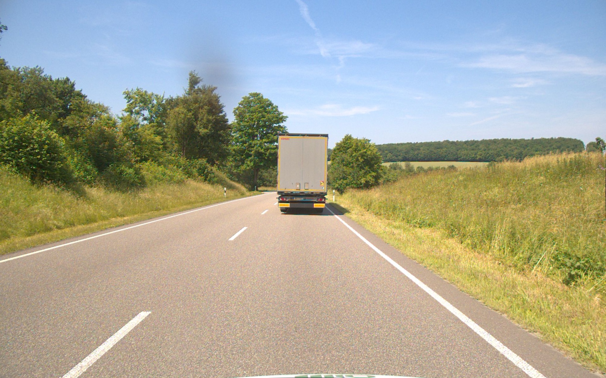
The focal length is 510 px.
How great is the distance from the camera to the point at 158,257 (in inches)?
414

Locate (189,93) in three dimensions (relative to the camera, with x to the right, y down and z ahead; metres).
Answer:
(-15.60, -11.69, 67.16)

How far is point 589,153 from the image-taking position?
61.5ft

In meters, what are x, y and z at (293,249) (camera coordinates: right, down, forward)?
(-0.35, 1.43, 11.96)

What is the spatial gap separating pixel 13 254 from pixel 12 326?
5.84 metres

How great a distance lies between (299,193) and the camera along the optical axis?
81.9 ft

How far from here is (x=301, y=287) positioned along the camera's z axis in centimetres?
756

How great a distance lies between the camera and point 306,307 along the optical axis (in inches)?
250

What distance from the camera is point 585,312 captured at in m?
6.26

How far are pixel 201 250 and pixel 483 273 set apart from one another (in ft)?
20.5

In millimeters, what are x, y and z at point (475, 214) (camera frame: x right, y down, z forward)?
(4617, 759, 14028)

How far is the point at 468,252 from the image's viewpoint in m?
12.3

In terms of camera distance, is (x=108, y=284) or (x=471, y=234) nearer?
(x=108, y=284)

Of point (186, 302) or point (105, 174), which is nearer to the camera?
point (186, 302)

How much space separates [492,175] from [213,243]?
17.9 metres

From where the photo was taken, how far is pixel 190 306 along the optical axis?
21.0ft

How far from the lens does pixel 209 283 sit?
781 cm

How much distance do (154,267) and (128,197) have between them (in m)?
21.0

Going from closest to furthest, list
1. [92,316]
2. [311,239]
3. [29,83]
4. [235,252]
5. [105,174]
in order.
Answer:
1. [92,316]
2. [235,252]
3. [311,239]
4. [105,174]
5. [29,83]

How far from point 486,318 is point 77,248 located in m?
9.37

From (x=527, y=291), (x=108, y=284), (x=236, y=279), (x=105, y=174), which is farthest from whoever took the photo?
(x=105, y=174)

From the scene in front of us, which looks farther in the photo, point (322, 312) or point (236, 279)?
point (236, 279)

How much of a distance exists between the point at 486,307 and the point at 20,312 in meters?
5.67
